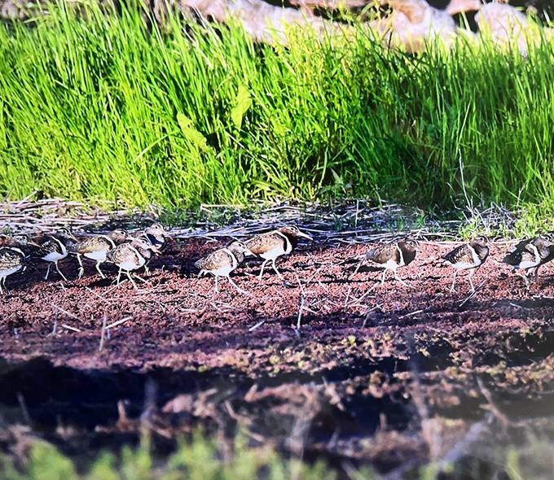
Question: What's the range from the camera to the twig @ (103,333)? Answer in metres.
Answer: 3.29

Question: From the camera, how far is the dry stick @ (464,443)? Answer in metres.
Answer: 2.71

Question: Straight-line distance, the dry stick @ (464,443) to the twig @ (103,333)? Answer in metres.
Answer: 1.27

Question: Is the camera more than 9 metres away from the small bird @ (274,245)? True or false?
Answer: false

Question: depth from camera for point (358,35)
Answer in metres.
Answer: 4.30

Question: Depth estimate for point (17,346), please. Answer in metres.
Answer: 3.20

Question: For this image, determine the depth of point (371,402). Answer in metres.
Answer: 2.90

Question: In three-dimensional space, how far apart are point (358,35) and the small bird @ (274,245)? Answer in metres.
Answer: 1.10

